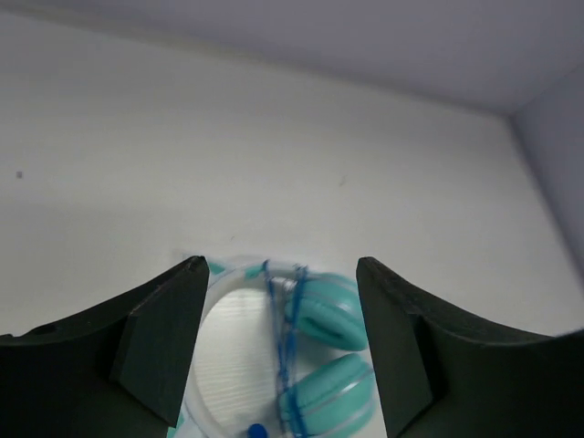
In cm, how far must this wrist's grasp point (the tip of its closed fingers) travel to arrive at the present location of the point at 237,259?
24.4

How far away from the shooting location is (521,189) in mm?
676

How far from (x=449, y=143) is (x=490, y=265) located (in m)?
0.23

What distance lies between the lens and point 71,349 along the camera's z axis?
0.06 meters

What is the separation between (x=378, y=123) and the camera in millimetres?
583

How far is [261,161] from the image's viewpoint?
45.6 cm

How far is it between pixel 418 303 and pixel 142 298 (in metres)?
0.07

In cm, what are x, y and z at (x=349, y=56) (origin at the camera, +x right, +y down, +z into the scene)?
(8.5, -26.2, 55.3)

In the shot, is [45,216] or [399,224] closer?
[45,216]

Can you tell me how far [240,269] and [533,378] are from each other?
0.35 meters

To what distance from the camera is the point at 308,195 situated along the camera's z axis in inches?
18.20

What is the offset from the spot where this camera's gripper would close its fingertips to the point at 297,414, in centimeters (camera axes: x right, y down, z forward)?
(0.8, 14.1, 14.2)

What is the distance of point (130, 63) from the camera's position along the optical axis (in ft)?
1.44

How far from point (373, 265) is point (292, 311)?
0.747 ft

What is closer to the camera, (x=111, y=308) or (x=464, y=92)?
(x=111, y=308)

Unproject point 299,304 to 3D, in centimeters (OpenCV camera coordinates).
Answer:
(0.5, 7.6, 33.8)

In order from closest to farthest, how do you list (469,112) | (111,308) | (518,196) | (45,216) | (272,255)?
(111,308), (45,216), (272,255), (518,196), (469,112)

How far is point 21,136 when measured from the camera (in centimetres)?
34.9

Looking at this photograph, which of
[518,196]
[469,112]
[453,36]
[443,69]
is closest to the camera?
[453,36]

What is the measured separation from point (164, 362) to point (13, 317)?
0.874 feet

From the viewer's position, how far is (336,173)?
499 mm

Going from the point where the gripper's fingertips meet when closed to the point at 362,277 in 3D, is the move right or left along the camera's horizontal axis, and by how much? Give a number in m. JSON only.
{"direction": "right", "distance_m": 0.033}

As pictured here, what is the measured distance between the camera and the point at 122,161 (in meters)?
0.38

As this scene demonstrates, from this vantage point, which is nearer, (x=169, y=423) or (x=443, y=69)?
(x=169, y=423)

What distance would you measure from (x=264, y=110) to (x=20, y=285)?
13.52 inches

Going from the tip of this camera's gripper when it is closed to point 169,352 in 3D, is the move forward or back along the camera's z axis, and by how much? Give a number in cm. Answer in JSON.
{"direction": "back", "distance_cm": 4.1}

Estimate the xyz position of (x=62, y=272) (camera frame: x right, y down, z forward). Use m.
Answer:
(-0.206, 0.043, 0.314)
